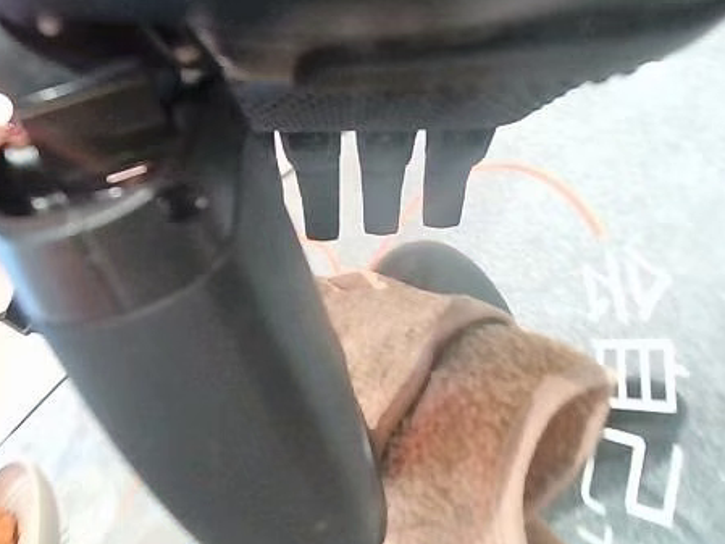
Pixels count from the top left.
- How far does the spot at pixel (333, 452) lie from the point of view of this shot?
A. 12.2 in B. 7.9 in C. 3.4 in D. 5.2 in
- C
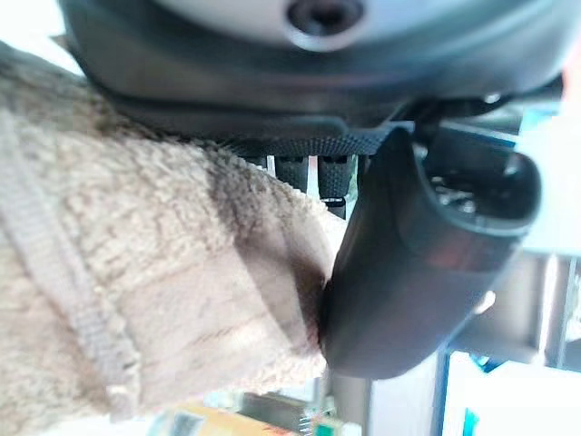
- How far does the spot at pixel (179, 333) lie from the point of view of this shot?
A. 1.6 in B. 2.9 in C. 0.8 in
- B
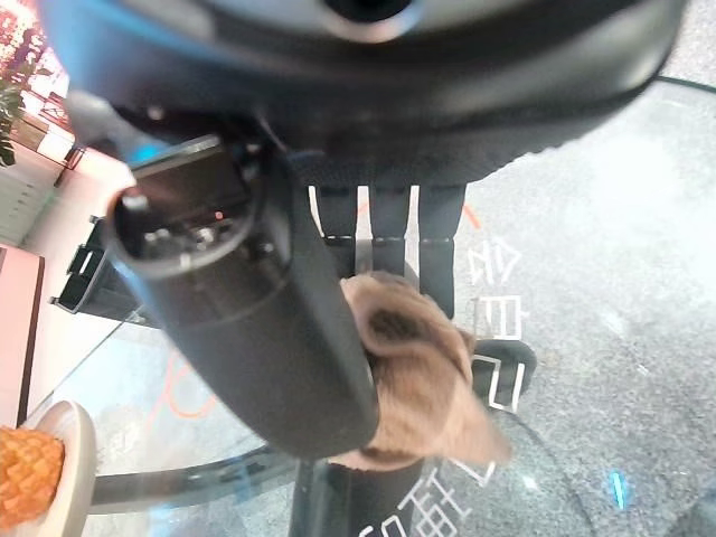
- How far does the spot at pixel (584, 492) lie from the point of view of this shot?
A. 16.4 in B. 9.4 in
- A
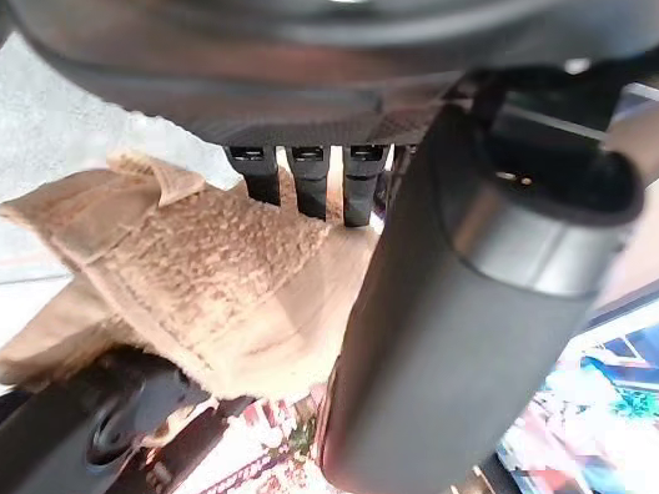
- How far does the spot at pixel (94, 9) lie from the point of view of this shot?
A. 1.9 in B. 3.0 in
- A
